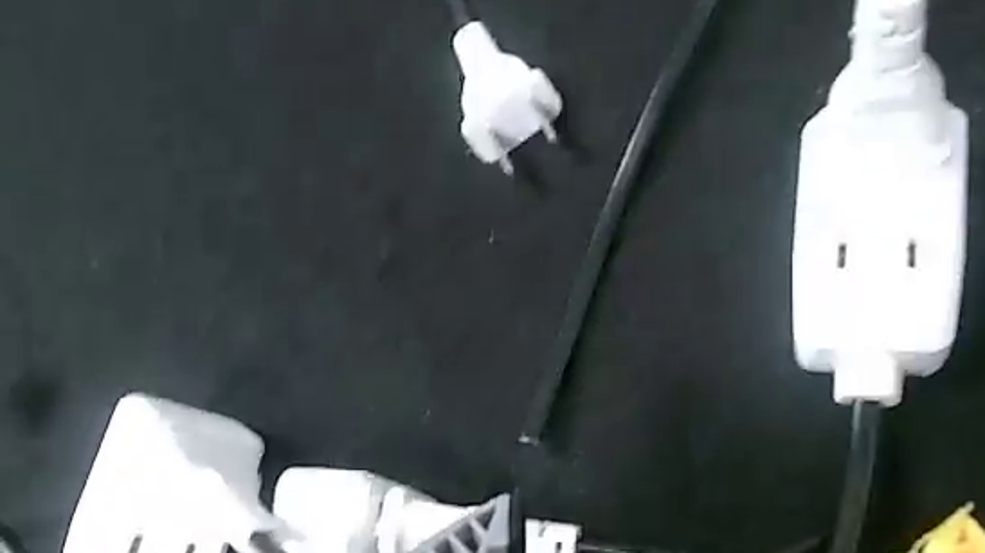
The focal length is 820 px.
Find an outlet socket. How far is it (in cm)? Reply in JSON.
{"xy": [879, 236], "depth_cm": 15.2}
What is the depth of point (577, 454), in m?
0.181
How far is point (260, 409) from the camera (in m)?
0.211
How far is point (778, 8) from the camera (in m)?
0.201
